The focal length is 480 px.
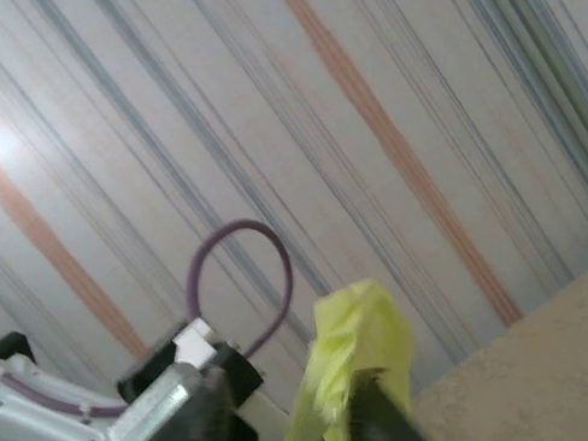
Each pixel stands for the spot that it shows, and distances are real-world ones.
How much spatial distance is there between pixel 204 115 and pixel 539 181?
541mm

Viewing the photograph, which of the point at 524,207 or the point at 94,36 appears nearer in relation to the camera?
the point at 94,36

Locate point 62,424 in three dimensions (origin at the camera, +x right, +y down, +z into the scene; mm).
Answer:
(-170, 149, 337)

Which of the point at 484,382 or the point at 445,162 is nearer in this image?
the point at 484,382

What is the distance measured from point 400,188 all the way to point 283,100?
0.748ft

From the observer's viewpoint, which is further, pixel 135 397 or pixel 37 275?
pixel 37 275

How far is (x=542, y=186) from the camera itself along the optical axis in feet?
2.523

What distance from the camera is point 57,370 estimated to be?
0.754 m

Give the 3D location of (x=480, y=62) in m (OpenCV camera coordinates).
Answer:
(0.285, -0.243, 0.737)

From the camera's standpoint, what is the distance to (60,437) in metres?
0.332

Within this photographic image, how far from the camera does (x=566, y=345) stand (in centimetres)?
60.9

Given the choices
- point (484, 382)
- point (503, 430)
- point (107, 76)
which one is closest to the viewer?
point (503, 430)

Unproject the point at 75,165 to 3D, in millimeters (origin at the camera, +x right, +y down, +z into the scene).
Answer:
(-334, -83, 719)

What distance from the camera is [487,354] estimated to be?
2.273 ft

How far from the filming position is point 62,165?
717mm

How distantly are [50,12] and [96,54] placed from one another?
0.088m

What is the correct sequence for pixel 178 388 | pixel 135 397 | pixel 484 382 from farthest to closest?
pixel 484 382 → pixel 135 397 → pixel 178 388

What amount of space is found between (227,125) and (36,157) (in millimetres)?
293

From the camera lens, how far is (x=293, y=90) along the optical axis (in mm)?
726

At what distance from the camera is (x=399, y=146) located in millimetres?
747

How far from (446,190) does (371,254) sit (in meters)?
0.156

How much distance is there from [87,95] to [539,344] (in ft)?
2.417

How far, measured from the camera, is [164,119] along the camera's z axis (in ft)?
2.359
